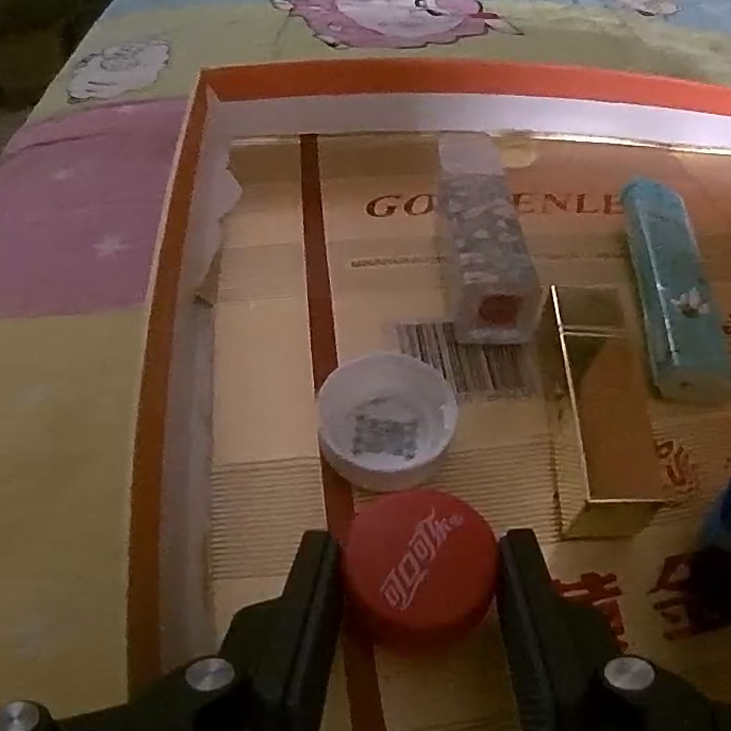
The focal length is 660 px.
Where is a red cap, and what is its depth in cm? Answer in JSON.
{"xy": [418, 571], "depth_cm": 11.3}
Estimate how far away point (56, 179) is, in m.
0.207
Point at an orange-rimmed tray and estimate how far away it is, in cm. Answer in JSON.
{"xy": [536, 82], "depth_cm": 22.5}
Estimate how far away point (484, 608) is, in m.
0.113
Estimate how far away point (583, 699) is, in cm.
7.6
